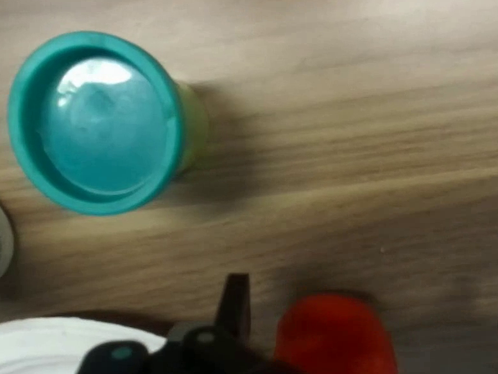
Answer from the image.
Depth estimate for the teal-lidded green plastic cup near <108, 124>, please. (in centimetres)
Its depth is about 13.5 centimetres.
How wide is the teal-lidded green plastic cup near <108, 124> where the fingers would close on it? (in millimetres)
About 50 millimetres.
